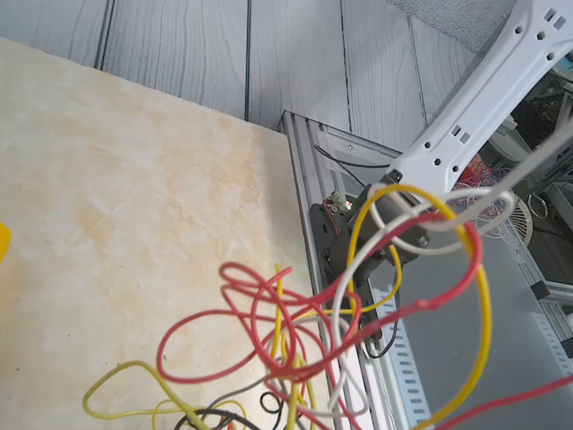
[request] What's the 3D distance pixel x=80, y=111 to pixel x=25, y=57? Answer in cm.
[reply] Roughly 9.6 cm in a straight line.
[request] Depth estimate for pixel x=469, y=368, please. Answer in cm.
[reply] It's about 44.7 cm away.
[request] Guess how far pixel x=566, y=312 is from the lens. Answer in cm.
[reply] Depth: 65.6 cm.
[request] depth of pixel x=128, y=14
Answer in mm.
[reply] I'd estimate 510 mm.
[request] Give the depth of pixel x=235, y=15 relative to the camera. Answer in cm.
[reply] It's roughly 54.0 cm from the lens.
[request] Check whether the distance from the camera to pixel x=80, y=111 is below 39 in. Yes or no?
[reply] yes
